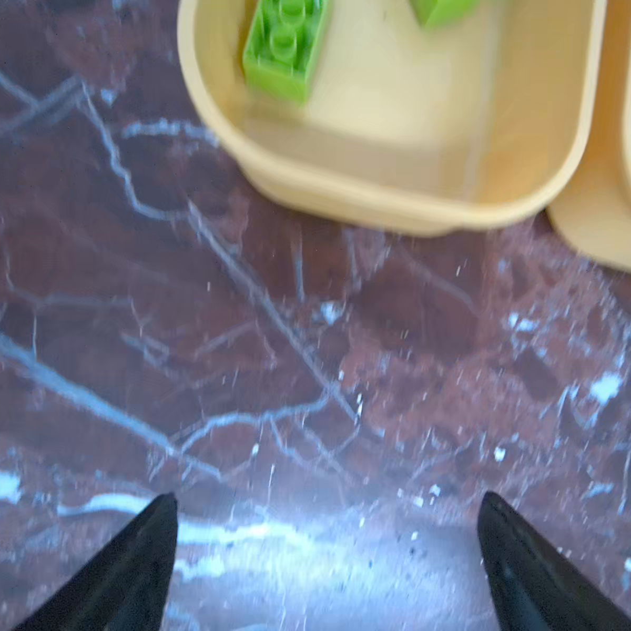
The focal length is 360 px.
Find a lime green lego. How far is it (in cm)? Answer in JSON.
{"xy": [288, 24], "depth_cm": 17.4}
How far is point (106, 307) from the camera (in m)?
0.18
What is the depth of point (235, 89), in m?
0.18
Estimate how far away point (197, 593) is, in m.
0.18
